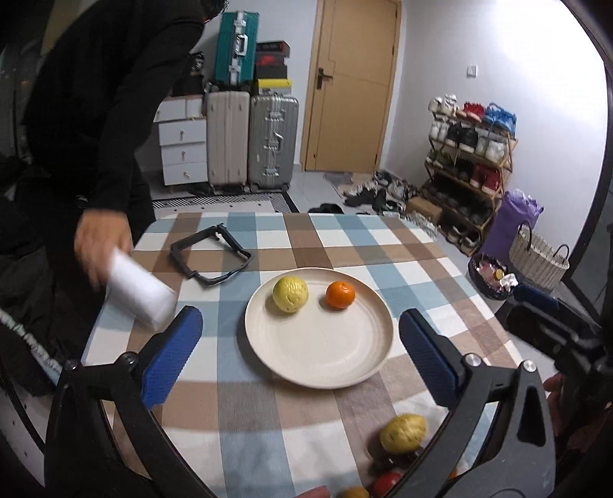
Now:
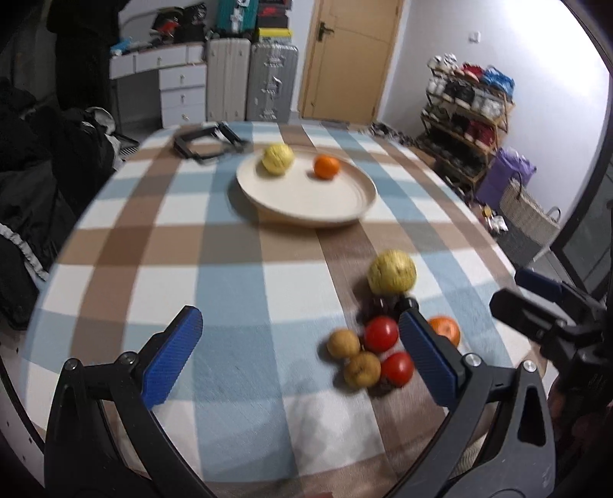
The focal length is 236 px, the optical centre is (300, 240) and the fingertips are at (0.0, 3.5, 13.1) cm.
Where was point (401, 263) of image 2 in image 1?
[412, 431]
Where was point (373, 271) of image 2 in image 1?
[386, 438]
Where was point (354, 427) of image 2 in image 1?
out of view
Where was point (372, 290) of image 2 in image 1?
[384, 449]
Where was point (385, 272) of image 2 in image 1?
[397, 440]
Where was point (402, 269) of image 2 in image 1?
[413, 437]
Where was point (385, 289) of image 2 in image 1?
[396, 452]
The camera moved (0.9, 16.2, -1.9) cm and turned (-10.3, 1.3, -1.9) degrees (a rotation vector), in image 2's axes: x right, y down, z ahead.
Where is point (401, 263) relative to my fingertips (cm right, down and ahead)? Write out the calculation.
Same point in image 1: (412, 431)
Lens distortion: too large to triangulate
Depth by eye ≈ 23.5 cm
Right of the camera ≈ 10.8 cm
Down from the camera ≈ 2.5 cm
Offset = (right, down, depth) − fingertips = (10.8, 2.5, 23.5) − (0.0, 3.5, 13.1) = (10.8, -1.0, 10.4) cm
Between the fingers? no
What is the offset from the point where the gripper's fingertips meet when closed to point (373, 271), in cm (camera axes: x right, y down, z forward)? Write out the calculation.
Same point in image 1: (386, 438)
Lens distortion: too large to triangulate
Depth by eye ≈ 24.5 cm
Right of the camera ≈ 7.9 cm
Down from the camera ≈ 3.3 cm
Offset = (right, down, depth) − fingertips = (7.9, 3.3, 24.5) − (0.0, 3.5, 13.1) = (7.9, -0.2, 11.4) cm
Between the fingers? no
